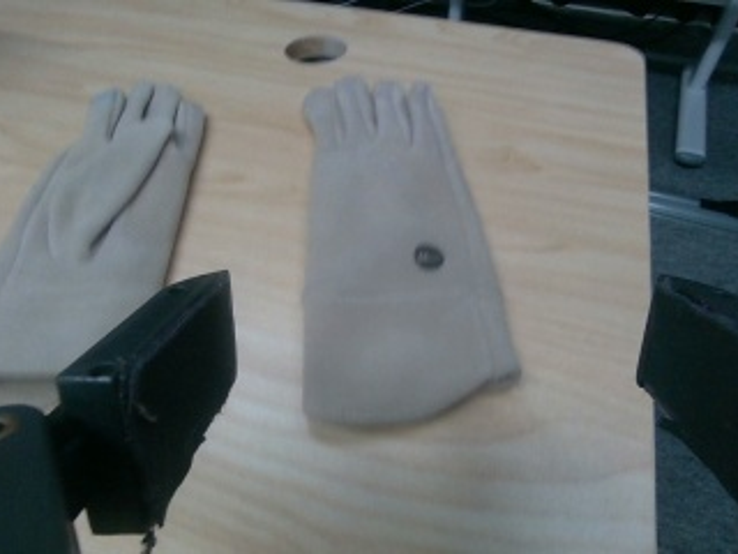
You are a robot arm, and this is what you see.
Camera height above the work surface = 0.183 metres
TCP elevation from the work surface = 0.093 metres
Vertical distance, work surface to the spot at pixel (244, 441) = 0.000 metres
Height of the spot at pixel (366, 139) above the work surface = 0.019 metres
